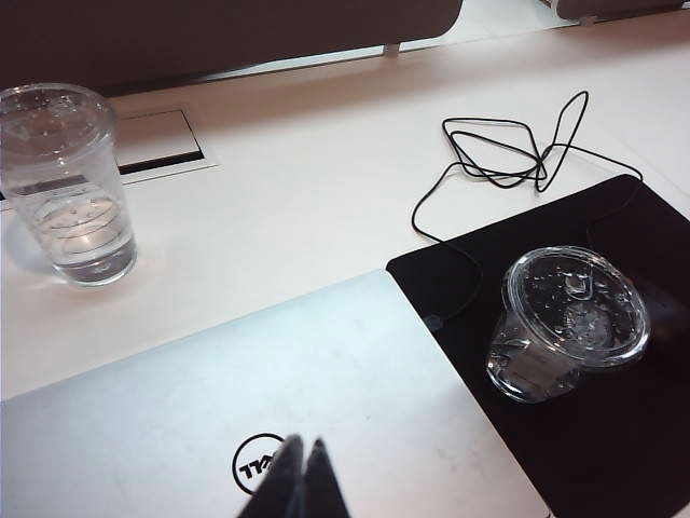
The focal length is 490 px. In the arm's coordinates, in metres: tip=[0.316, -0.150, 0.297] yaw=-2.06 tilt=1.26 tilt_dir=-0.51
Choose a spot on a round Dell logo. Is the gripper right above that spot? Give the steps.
Round Dell logo: at (259, 466)
Where the gripper would land: below the picture
Error right in the picture ≈ -0.037 m
Error up in the picture ≈ 0.086 m
Picture right, in the arm's axes = (cos(yaw), sin(yaw)) = (cos(-2.06), sin(-2.06)) = (-0.470, -0.883)
Picture up, in the arm's axes = (-sin(yaw), cos(yaw)) = (0.883, -0.470)
Move = error right * picture right + error up * picture up = -0.037 * (-0.470, -0.883) + 0.086 * (0.883, -0.470) = (0.093, -0.008) m
Target = tip + move = (0.316, -0.150) + (0.093, -0.008) = (0.409, -0.158) m
Length of the move = sqrt(0.093^2 + (-0.008)^2) = 0.093 m
Lined up (within 0.02 m)? 0.093 >= 0.02, so no
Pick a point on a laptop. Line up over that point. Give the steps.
Laptop: at (248, 400)
Where the gripper would land: below the picture
Error right in the picture ≈ -0.052 m
Error up in the picture ≈ 0.131 m
Picture right, in the arm's axes = (cos(yaw), sin(yaw)) = (cos(-2.06), sin(-2.06)) = (-0.470, -0.883)
Picture up, in the arm's axes = (-sin(yaw), cos(yaw)) = (0.883, -0.470)
Move = error right * picture right + error up * picture up = -0.052 * (-0.470, -0.883) + 0.131 * (0.883, -0.470) = (0.140, -0.016) m
Target = tip + move = (0.316, -0.150) + (0.140, -0.016) = (0.456, -0.166) m
Length of the move = sqrt(0.140^2 + (-0.016)^2) = 0.141 m
Lined up already (within 0.02 m)? 0.141 >= 0.02, so no
